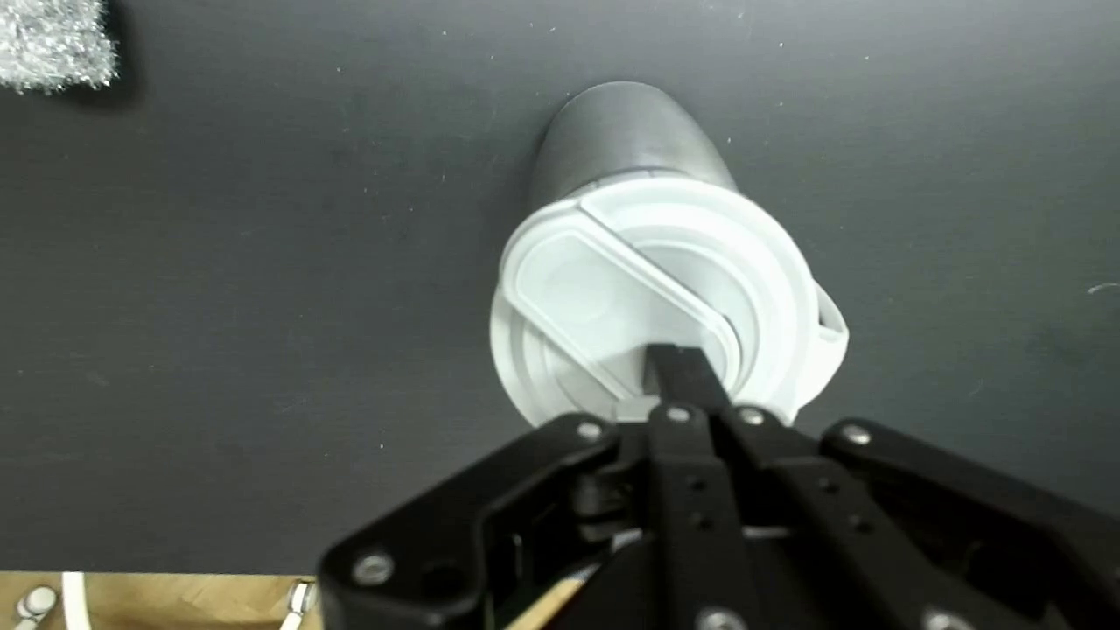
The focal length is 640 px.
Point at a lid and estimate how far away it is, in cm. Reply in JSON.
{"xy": [651, 261], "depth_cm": 16.4}
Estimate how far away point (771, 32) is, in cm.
36.0
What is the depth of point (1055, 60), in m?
0.365
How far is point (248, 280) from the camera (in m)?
0.426
